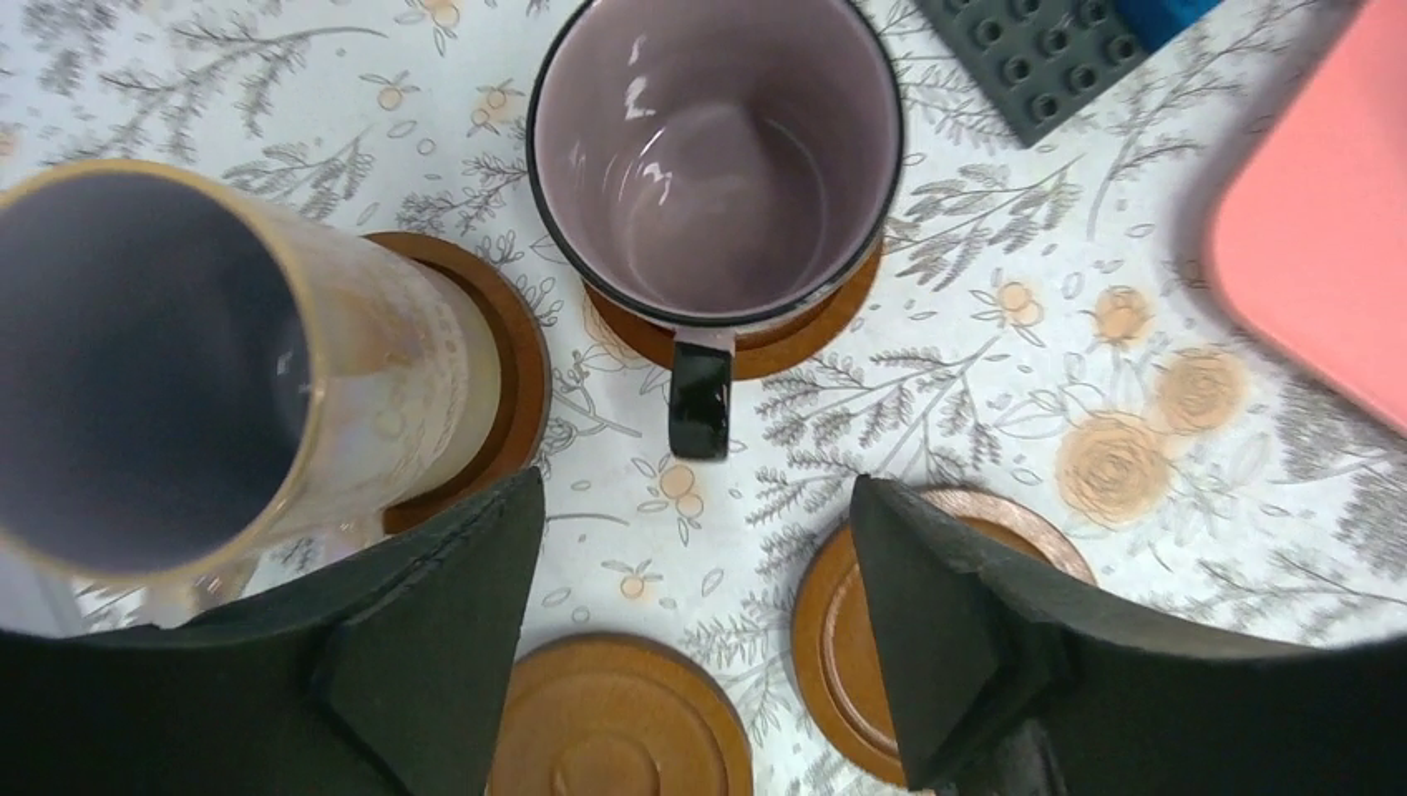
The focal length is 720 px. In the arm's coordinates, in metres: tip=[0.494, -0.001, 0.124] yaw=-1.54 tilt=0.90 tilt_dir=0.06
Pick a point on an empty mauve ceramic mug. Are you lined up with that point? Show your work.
Empty mauve ceramic mug: pixel (714, 158)
Going straight down, the gripper lands at: (714, 463)
Error right in the image: about 0.000 m
Error up in the image: about 0.106 m
Image right, in the arm's axes = (cos(yaw), sin(yaw)) = (cos(-1.54), sin(-1.54)) = (0.031, -1.000)
Image up, in the arm's axes = (-sin(yaw), cos(yaw)) = (1.000, 0.031)
Move = error right * image right + error up * image up = 0.000 * (0.031, -1.000) + 0.106 * (1.000, 0.031) = (0.106, 0.003) m
New position = tip + move = (0.494, -0.001) + (0.106, 0.003) = (0.600, 0.002) m
Length of the move = sqrt(0.106^2 + 0.003^2) = 0.106 m
Lined up (within 0.02 m)? 0.106 >= 0.02, so no
